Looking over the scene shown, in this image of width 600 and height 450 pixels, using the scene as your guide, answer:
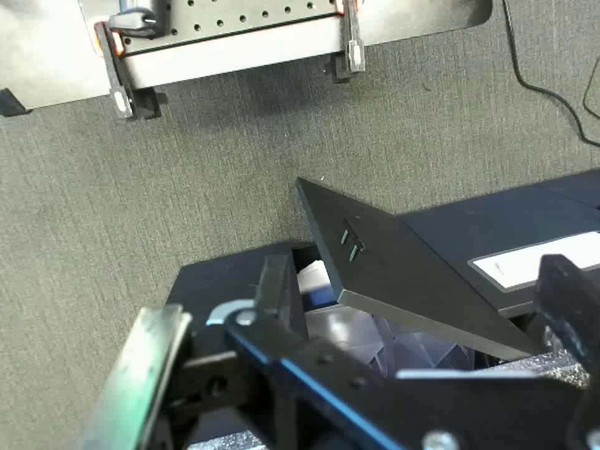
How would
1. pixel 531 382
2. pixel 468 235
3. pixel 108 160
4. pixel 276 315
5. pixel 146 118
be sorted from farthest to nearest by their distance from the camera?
pixel 108 160, pixel 468 235, pixel 146 118, pixel 276 315, pixel 531 382

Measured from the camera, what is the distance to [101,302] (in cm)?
143.5

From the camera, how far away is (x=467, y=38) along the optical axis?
4.117 feet

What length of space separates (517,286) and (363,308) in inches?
13.47

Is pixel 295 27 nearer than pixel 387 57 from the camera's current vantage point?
Yes

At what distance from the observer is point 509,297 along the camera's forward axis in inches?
28.90

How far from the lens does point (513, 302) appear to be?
2.358 ft

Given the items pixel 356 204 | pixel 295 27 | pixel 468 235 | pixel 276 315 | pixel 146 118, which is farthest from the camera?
pixel 356 204

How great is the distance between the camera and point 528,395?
0.088 m

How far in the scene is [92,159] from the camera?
1.316 meters

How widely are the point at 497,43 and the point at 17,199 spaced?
55.52 inches

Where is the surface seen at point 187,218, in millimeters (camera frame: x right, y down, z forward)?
(-330, -19, 1382)

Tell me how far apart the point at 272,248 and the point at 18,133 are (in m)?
0.743

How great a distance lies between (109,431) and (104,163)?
135.4 cm

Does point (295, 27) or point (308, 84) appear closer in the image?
point (295, 27)

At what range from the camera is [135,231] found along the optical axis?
138.3 centimetres

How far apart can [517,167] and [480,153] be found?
130 millimetres

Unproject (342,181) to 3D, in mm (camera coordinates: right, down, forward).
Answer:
(129, -130, 1367)

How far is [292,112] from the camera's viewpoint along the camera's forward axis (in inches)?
51.44

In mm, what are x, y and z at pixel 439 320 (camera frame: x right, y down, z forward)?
(184, 127, 594)

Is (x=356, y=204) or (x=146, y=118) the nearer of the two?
(x=146, y=118)

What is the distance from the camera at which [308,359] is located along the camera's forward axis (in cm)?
9.3

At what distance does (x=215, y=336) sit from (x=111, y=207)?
1.344 m
